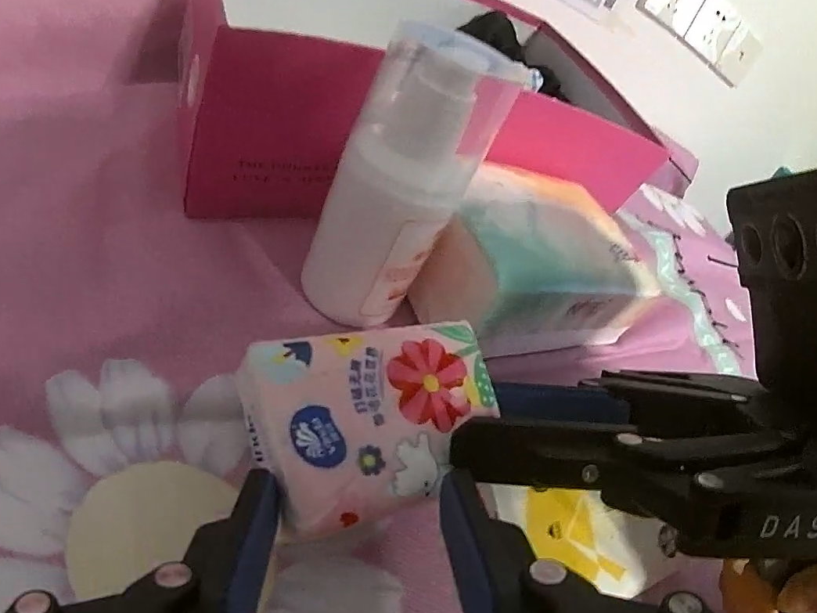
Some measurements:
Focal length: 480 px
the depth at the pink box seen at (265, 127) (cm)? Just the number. 16.9
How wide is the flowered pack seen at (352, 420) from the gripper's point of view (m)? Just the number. 0.049
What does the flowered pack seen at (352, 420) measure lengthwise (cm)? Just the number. 7.3
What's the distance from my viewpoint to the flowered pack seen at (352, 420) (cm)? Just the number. 12.3
